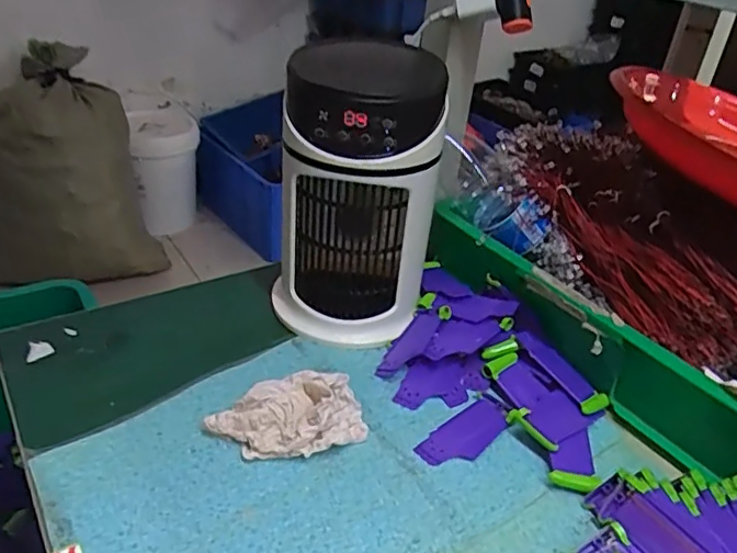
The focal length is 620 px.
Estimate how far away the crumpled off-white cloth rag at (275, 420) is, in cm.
45.9
